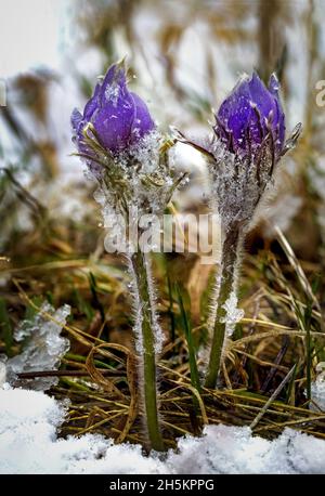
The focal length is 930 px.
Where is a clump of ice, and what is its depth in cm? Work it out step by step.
Position in the image: (232, 314)
Opposite edges: (229, 337), (234, 291)
Size in the image = sqrt((234 - 229)**2 + (337 - 291)**2) = 46 px
Actual size ~ 1.4 cm
Depth = focal length * actual size / size in the image = 930 * 1.4 / 46 = 28.3 cm
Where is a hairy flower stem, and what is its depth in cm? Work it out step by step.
Position in the image: (148, 349)
Opposite edges: (140, 251), (157, 451)
Size in the image = sqrt((157 - 140)**2 + (451 - 251)**2) = 201 px
Actual size ~ 5.6 cm
Depth = focal length * actual size / size in the image = 930 * 5.6 / 201 = 25.9 cm
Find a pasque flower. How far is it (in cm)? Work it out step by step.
Position in the image: (130, 198)
Opposite edges: (114, 65), (163, 448)
Size in the image = sqrt((163 - 114)**2 + (448 - 65)**2) = 386 px
Actual size ~ 10.5 cm
Depth = focal length * actual size / size in the image = 930 * 10.5 / 386 = 25.3 cm
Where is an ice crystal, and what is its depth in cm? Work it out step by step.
Position in the image: (40, 347)
Opposite edges: (24, 386), (65, 304)
Size in the image = sqrt((65 - 24)**2 + (386 - 304)**2) = 92 px
Actual size ~ 3.2 cm
Depth = focal length * actual size / size in the image = 930 * 3.2 / 92 = 32.3 cm
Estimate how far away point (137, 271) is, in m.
0.26
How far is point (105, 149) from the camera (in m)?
0.25
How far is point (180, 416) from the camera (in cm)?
29.0
